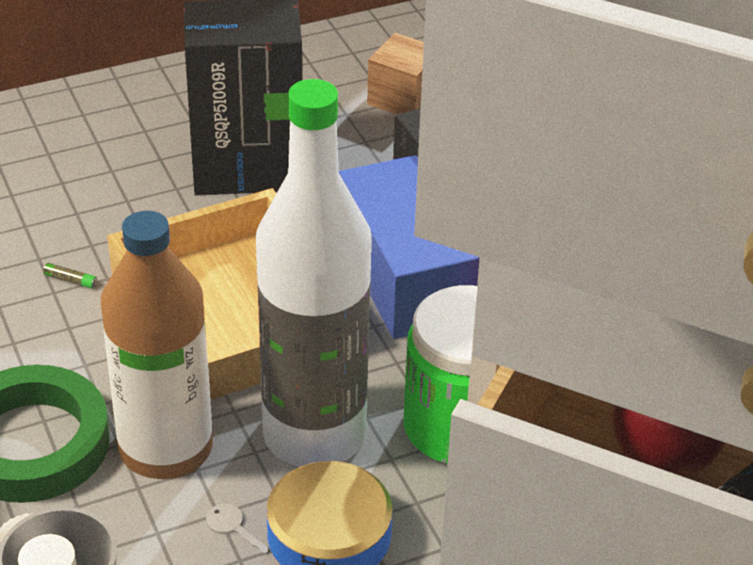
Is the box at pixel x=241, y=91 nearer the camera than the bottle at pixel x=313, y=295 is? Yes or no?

No

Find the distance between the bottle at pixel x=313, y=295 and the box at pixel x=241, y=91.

Between the bottle at pixel x=313, y=295 and the box at pixel x=241, y=91, the distance is 32 cm.

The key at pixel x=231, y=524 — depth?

Along the camera's viewing axis, the key at pixel x=231, y=524 is 114 cm out.

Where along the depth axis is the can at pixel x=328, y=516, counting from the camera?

The distance from the camera to the can at pixel x=328, y=516 is 111 cm.

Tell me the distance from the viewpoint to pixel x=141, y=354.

Pixel x=141, y=354 has a depth from the camera of 109 cm.

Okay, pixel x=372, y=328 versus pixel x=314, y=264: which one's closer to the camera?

Looking at pixel x=372, y=328 and pixel x=314, y=264, what sits nearer the lens is pixel x=314, y=264.

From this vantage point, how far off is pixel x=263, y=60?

The camera is separated from pixel x=263, y=60 by 132 cm.

